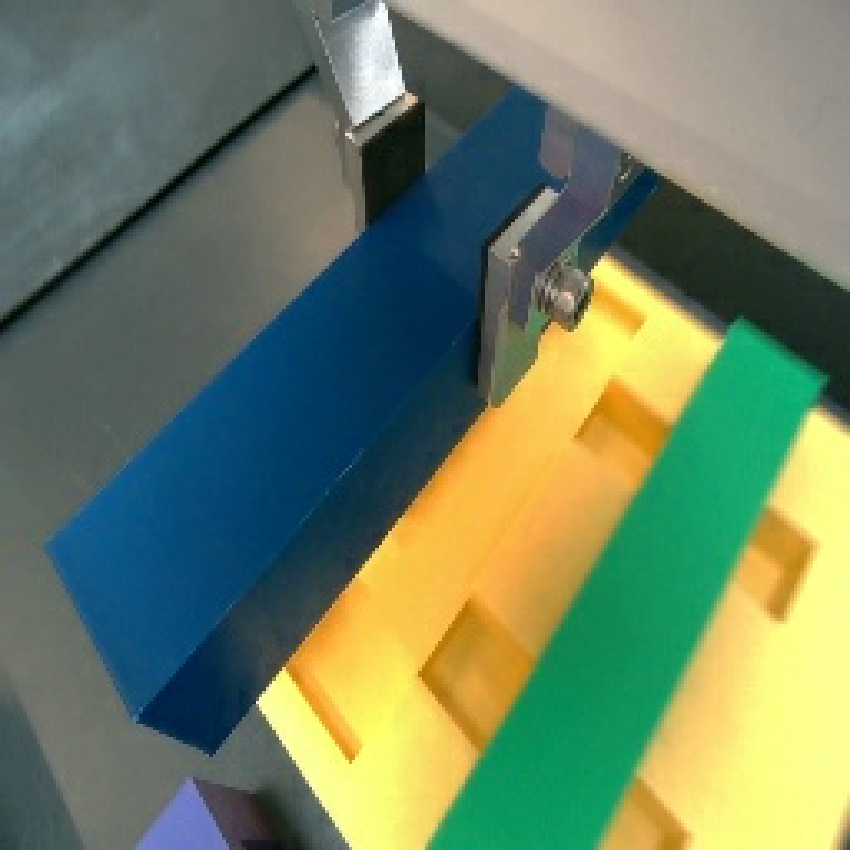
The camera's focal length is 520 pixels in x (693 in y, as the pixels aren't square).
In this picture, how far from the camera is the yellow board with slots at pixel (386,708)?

About 7.8in

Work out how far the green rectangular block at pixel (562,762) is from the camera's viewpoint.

About 6.2in

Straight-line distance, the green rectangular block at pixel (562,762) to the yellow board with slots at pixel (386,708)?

About 2.7in

